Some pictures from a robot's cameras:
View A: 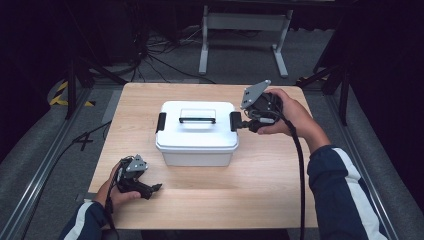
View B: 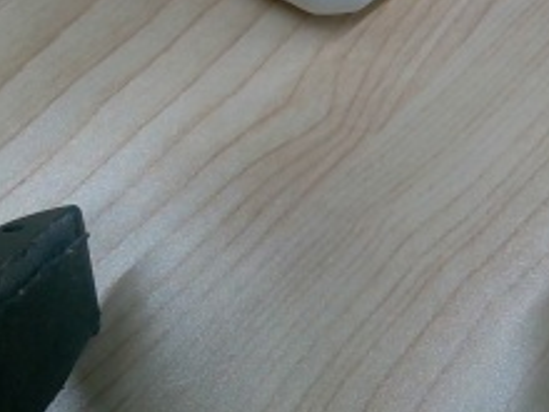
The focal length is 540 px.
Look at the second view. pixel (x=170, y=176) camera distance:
12 cm
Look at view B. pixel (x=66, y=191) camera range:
12 cm
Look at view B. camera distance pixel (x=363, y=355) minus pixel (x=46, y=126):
-3 cm
